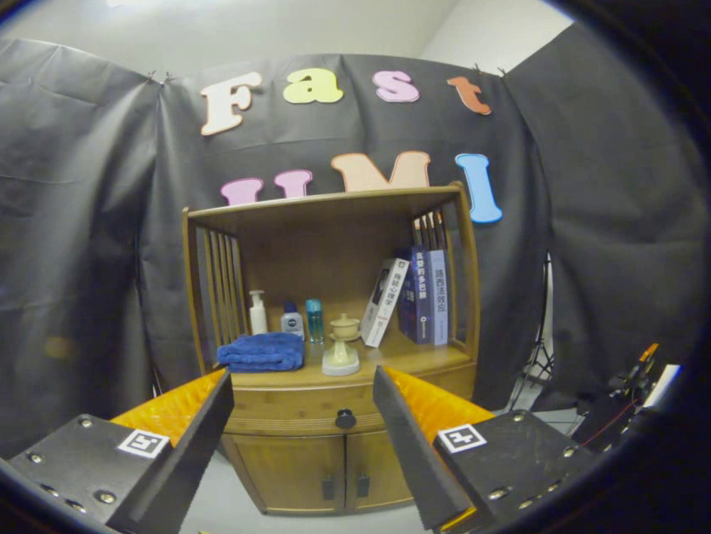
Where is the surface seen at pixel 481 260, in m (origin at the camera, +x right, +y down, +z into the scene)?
(0.467, -0.028, 0.950)

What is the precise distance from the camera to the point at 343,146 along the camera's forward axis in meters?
0.880

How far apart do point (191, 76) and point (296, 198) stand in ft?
3.710

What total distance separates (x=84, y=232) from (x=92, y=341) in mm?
355

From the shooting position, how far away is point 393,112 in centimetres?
92.4

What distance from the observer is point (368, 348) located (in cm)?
66.8

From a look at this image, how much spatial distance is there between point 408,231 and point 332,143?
430 mm

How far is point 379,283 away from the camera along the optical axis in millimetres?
777

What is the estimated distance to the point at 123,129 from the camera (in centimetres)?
60.2

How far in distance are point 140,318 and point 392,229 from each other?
0.879 m

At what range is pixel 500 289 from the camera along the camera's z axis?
3.132 ft

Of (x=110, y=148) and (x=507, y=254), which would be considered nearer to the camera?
(x=110, y=148)

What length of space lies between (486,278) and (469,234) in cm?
52.4

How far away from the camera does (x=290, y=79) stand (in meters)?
0.884

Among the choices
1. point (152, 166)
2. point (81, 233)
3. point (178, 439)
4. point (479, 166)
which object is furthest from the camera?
point (479, 166)

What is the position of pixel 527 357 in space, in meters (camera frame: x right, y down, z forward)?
(0.849, 0.477, 1.078)

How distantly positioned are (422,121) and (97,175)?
116.3cm

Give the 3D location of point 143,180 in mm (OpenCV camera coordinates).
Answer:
(-708, -348, 706)

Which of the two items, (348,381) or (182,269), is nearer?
(348,381)

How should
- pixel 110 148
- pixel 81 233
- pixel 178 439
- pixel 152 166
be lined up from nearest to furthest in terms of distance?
pixel 178 439
pixel 81 233
pixel 110 148
pixel 152 166

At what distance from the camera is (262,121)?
84.8 cm

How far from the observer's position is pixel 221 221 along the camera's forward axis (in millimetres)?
531

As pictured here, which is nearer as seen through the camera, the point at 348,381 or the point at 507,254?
the point at 348,381
